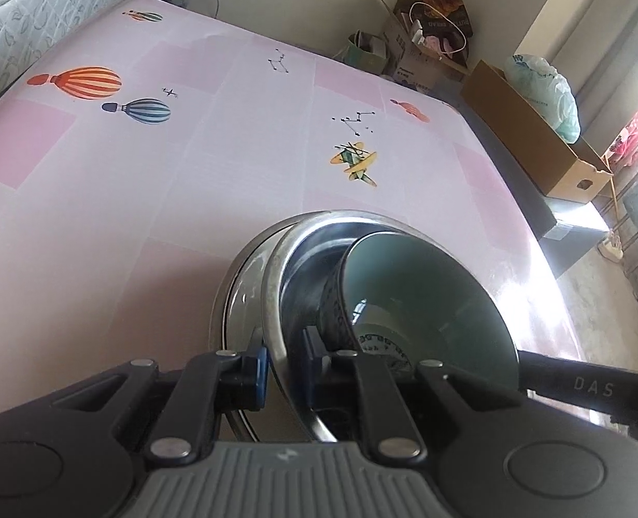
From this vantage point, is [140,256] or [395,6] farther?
[395,6]

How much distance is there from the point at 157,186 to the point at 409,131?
1.095 ft

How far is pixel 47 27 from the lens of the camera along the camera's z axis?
1.893ft

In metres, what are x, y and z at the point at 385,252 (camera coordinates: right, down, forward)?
(0.035, -0.003, 0.201)

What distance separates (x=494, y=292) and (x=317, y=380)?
28.4 cm

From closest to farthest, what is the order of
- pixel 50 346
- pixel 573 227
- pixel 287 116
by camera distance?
pixel 50 346, pixel 287 116, pixel 573 227

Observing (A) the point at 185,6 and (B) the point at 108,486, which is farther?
(A) the point at 185,6

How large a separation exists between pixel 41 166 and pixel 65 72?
0.146 meters

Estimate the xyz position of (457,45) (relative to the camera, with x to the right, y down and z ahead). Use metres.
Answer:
(0.600, -0.881, 1.369)

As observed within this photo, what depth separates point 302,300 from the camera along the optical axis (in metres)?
0.173

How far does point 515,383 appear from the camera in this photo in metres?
0.175

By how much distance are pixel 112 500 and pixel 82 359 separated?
0.157m

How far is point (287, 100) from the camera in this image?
15.86 inches

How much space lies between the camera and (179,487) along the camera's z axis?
4.9 cm

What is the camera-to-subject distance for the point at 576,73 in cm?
107.2

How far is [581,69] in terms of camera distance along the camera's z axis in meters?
1.047

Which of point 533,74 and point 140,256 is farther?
point 533,74

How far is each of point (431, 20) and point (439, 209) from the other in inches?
55.36

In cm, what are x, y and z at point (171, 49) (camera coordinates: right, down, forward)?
(-17.1, -25.0, 38.6)

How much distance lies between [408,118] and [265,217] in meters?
0.310

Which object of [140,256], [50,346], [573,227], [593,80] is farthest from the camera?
[593,80]

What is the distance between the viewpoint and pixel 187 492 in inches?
1.92

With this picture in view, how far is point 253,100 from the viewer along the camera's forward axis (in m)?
0.377
